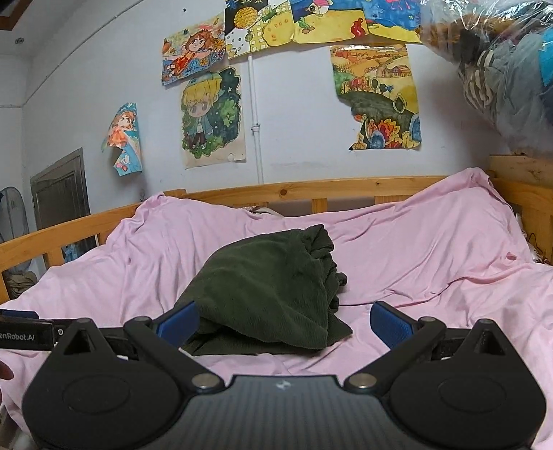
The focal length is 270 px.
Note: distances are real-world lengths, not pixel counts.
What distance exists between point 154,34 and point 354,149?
1102 mm

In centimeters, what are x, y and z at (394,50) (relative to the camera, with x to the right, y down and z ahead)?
(38.3, -58.8, 69.8)

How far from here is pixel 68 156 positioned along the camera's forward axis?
1315 mm

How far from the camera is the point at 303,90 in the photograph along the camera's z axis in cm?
82.9

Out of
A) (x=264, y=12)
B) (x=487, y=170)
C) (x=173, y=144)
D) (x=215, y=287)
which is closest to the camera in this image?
(x=215, y=287)

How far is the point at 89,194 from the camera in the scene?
128.8 cm

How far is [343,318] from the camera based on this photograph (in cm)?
42.0

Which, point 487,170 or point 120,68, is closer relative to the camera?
point 487,170

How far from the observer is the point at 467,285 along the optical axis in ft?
1.190

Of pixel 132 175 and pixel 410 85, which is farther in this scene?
pixel 132 175

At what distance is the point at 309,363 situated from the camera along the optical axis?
328 mm

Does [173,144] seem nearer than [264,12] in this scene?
No

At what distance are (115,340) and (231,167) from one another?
0.933 metres

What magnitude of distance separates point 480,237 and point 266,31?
3.065ft

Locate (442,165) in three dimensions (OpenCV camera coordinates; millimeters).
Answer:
(532, -199, 735)

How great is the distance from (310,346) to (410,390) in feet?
0.968

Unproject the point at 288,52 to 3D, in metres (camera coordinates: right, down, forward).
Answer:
(0.036, -0.610, 0.814)

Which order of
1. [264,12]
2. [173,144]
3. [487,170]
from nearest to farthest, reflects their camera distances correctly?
[487,170] < [264,12] < [173,144]

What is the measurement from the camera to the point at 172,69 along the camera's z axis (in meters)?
0.960

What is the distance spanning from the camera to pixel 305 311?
0.367m

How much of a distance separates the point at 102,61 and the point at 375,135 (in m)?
1.516

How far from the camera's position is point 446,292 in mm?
391

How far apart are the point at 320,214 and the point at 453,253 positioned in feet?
1.410
